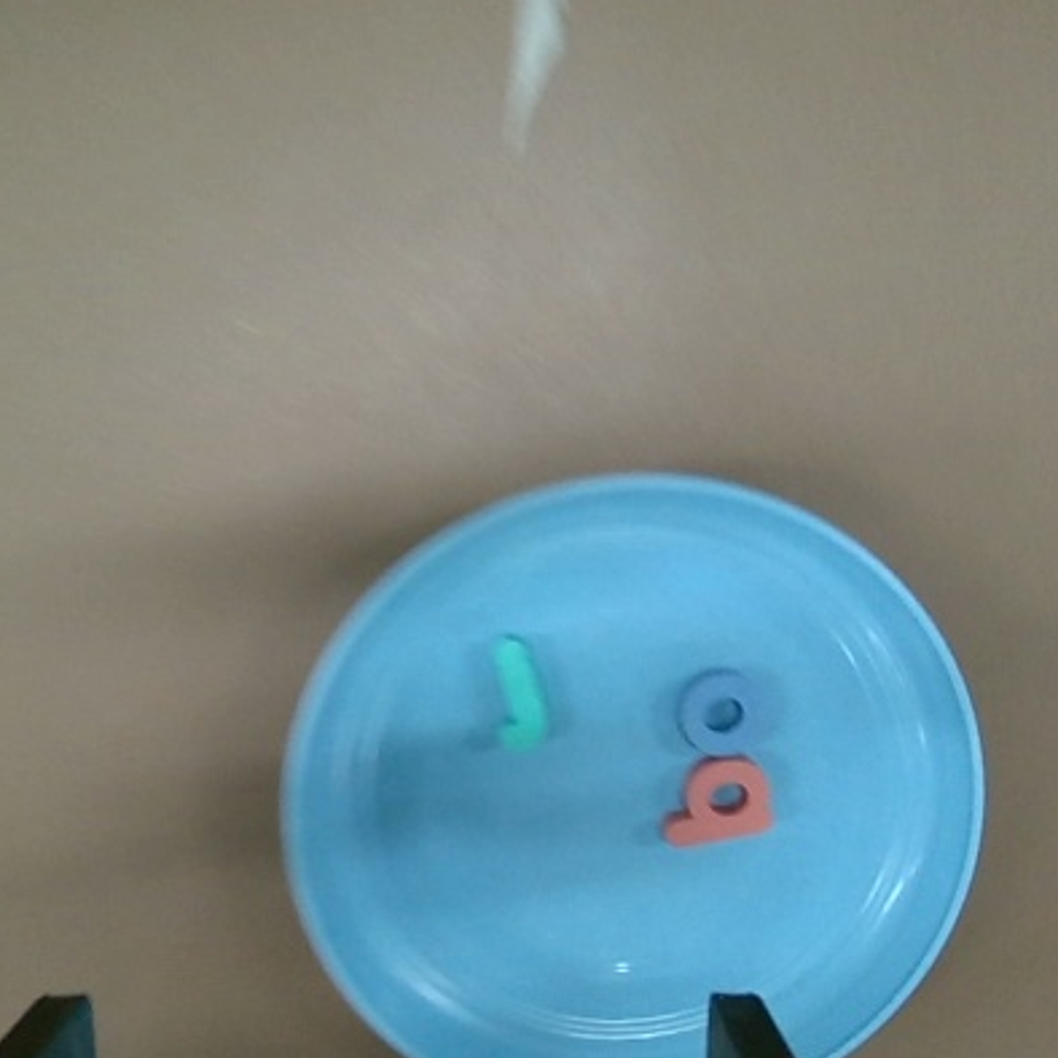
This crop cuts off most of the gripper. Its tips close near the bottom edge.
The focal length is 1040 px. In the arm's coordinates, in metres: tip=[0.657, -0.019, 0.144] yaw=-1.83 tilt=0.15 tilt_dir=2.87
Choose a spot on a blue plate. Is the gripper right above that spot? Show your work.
Blue plate: pixel (495, 753)
Going straight down, the gripper lands at: (435, 721)
Gap right in the picture ~ 0.017 m
Gap up in the picture ~ -0.011 m
Picture right, in the arm's axes = (cos(yaw), sin(yaw)) = (cos(-1.83), sin(-1.83)) = (-0.256, -0.967)
Picture up, in the arm's axes = (-sin(yaw), cos(yaw)) = (0.967, -0.256)
Move = gap right * picture right + gap up * picture up = 0.017 * (-0.256, -0.967) + (-0.011) * (0.967, -0.256) = (-0.015, -0.014) m
Goal = tip + move = (0.657, -0.019) + (-0.015, -0.014) = (0.642, -0.033) m
Length of the move = sqrt((-0.015)**2 + (-0.014)**2) = 0.021 m
Lined up (within 0.02 m)? 0.021 >= 0.02, so no
